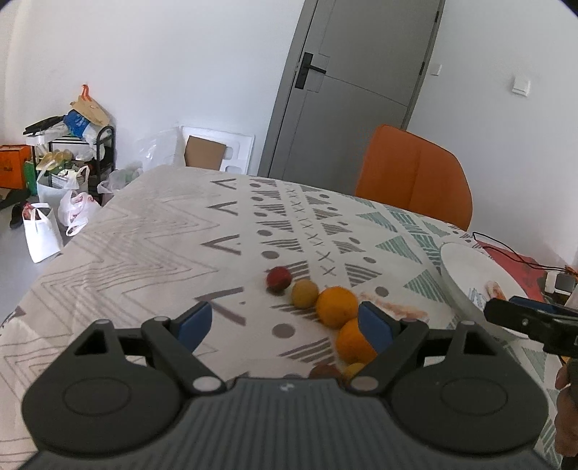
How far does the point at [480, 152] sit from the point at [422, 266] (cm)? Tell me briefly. Roughly 105.5cm.
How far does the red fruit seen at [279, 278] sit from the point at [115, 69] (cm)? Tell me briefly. Roughly 177.7cm.
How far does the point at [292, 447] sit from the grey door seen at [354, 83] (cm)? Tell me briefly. Roughly 175.2cm.
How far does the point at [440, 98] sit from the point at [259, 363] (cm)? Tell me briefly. Roughly 169.5cm.
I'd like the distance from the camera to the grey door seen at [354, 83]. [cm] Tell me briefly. Close to 141.1cm.
